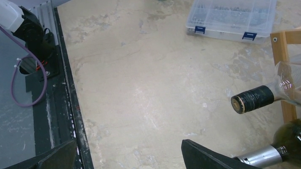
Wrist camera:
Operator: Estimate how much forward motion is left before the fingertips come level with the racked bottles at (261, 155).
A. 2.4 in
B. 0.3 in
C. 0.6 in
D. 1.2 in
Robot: A.
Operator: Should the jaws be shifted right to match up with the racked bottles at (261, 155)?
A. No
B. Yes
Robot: B.
